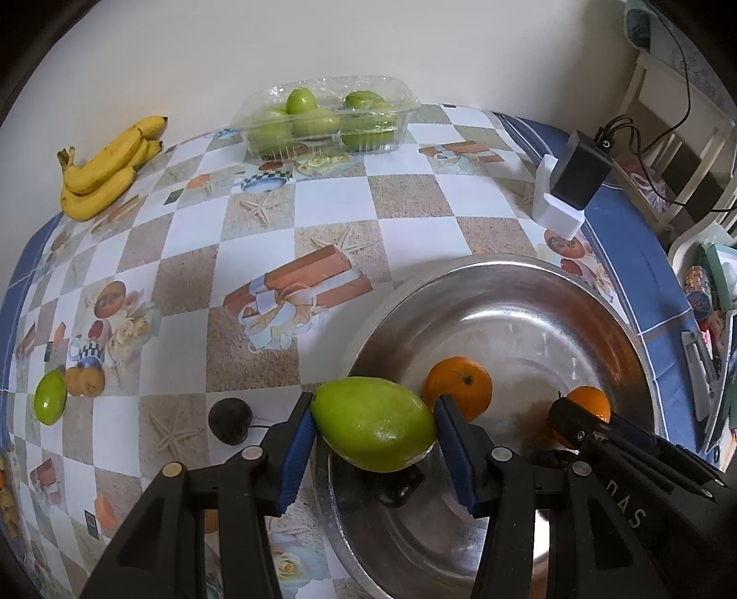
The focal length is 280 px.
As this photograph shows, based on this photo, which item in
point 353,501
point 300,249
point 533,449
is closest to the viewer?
point 353,501

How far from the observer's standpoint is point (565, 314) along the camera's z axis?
0.563 ft

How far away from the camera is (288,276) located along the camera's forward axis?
19.1cm

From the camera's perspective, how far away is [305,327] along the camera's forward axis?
177 millimetres

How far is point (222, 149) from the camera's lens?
272 mm

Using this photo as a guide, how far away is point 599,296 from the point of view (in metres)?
0.157

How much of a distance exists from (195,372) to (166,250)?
0.127 metres

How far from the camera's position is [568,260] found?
209 mm

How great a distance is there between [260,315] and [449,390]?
0.127m

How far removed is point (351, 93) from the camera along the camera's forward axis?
26.1 centimetres

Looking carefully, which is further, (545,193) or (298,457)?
(545,193)

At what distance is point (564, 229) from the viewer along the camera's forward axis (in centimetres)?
21.5

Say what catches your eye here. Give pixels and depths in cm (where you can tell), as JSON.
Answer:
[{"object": "thin stalk", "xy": [260, 426]}, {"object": "small green fruit", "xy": [50, 403]}, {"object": "white block", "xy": [555, 207], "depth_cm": 20.2}, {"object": "clear plastic tray", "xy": [322, 117]}, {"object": "black charger", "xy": [581, 173], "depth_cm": 16.6}, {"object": "big green fruit", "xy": [374, 423], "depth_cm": 9.5}]

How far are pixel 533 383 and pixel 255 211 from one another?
25.5 centimetres

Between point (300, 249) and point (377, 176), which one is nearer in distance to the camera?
point (300, 249)

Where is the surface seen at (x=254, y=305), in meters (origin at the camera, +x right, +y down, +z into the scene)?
(-0.082, -0.013, 0.182)

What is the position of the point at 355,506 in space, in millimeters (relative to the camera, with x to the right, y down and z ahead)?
(-9, 90, 119)

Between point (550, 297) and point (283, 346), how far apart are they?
18.4 centimetres
